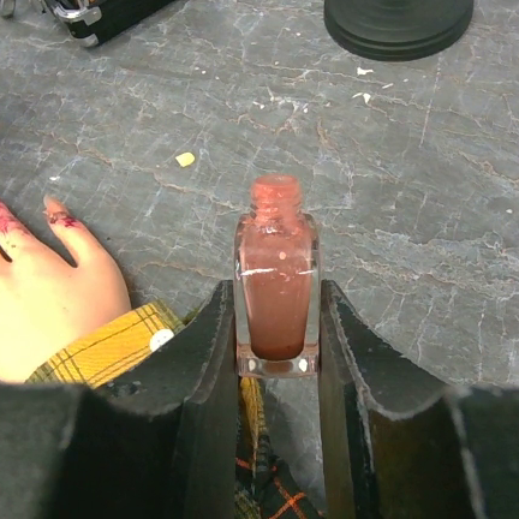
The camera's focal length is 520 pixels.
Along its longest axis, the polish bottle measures 1.9 inches.
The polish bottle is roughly 0.8 inches across.
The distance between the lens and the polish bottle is 4.6 inches.
